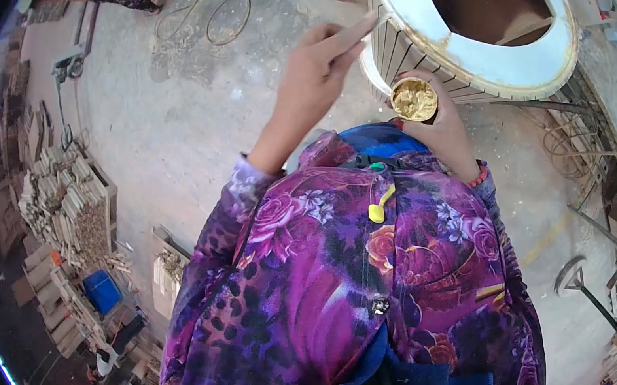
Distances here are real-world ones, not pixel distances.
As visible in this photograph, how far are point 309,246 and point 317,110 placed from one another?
0.430ft

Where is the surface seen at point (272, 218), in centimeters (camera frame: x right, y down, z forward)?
(-3.0, 2.1, 20.1)

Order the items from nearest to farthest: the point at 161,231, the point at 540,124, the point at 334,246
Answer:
the point at 334,246
the point at 540,124
the point at 161,231

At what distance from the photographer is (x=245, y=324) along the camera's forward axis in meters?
0.146

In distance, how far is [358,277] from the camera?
0.516 ft

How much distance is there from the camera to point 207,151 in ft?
4.301

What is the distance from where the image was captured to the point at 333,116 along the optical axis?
1.160 m

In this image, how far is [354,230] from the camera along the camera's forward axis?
0.177 metres

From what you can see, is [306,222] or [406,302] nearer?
[406,302]

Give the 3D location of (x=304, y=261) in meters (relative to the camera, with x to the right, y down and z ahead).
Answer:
(-0.003, 0.049, 0.167)

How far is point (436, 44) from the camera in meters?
0.207

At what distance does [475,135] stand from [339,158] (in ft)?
3.570

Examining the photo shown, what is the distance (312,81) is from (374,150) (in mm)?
123

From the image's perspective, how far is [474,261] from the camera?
15.3 centimetres

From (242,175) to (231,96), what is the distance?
113.2cm

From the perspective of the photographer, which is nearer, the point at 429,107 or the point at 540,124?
the point at 429,107

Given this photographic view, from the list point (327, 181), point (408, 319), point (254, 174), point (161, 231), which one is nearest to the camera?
point (408, 319)

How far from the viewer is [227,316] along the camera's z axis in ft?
0.501

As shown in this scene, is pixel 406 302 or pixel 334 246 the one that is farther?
pixel 334 246

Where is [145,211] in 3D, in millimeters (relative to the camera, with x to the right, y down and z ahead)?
(-1368, 141, 1695)

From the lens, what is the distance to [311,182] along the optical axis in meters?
0.217

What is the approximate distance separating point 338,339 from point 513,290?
0.850 feet

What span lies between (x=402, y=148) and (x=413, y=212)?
145mm
